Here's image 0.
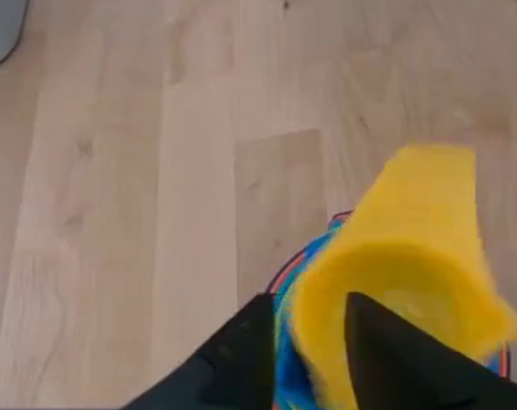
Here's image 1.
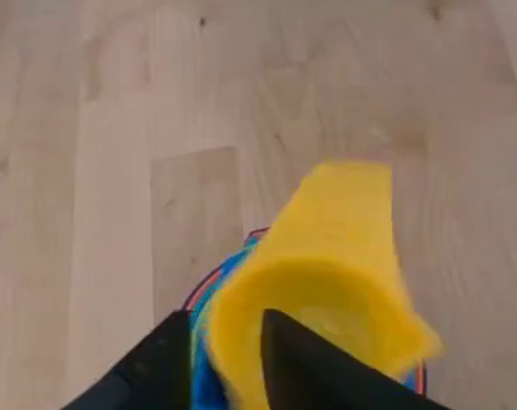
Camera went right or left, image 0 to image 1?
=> right
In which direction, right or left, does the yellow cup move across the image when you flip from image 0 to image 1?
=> left
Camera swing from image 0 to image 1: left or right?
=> right
